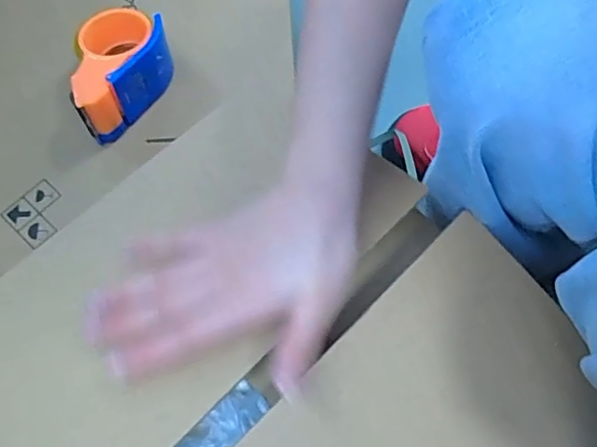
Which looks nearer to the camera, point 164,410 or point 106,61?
point 164,410

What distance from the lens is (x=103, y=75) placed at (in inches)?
22.58

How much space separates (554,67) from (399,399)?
0.661ft

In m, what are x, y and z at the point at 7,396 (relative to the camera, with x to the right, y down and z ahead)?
(-0.174, 0.104, 0.332)

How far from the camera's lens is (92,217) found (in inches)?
15.34

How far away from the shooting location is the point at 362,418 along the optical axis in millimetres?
327

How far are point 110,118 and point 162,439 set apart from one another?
384 millimetres

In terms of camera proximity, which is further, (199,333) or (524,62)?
(199,333)

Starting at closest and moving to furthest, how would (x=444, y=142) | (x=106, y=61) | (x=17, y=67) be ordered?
(x=444, y=142) → (x=106, y=61) → (x=17, y=67)

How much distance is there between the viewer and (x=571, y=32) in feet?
0.742

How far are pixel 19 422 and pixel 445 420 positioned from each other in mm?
250

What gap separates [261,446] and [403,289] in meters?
0.122

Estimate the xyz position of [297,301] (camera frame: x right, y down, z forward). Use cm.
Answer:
(-0.1, 4.3, 31.1)

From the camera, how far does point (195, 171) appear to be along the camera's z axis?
38.7 cm

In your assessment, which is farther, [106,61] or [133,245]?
[106,61]

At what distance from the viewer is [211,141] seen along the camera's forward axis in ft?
1.325

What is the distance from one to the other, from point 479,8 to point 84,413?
29.9 centimetres

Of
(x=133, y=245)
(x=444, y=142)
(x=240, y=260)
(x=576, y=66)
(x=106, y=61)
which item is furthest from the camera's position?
(x=106, y=61)

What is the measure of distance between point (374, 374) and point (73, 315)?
189 millimetres

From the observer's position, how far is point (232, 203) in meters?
0.359

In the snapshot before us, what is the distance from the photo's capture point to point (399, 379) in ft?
1.107

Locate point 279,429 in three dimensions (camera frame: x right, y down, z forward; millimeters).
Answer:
(-11, 115, 315)

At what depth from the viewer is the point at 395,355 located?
340mm
